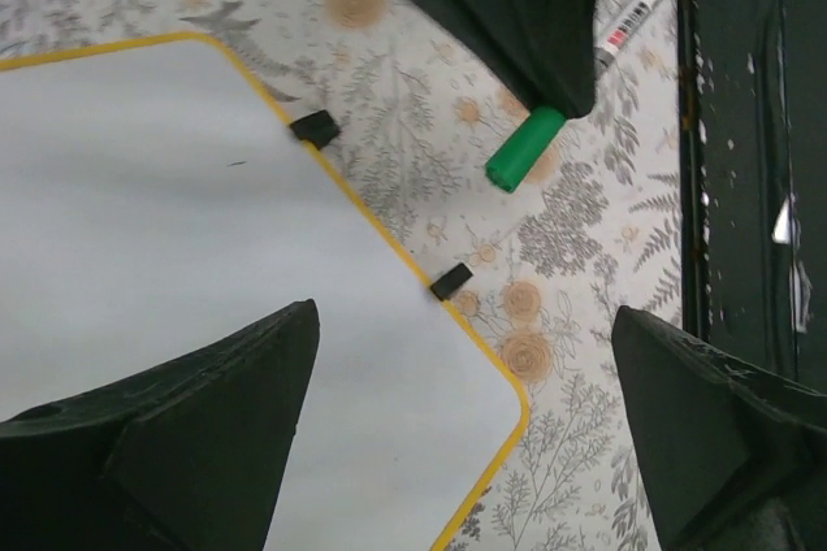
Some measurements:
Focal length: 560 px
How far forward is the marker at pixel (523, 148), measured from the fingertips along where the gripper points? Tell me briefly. Still 0.054 m.
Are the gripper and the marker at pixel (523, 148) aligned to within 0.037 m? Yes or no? yes
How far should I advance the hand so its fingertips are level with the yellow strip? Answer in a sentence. It's 0.070 m.
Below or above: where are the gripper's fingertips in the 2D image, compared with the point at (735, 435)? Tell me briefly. The gripper's fingertips appear above the point at (735, 435) in the 2D image.
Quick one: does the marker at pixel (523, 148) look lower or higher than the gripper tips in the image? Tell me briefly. In the image, the marker at pixel (523, 148) appears higher than the gripper tips.
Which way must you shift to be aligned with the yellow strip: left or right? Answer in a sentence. The answer is right.
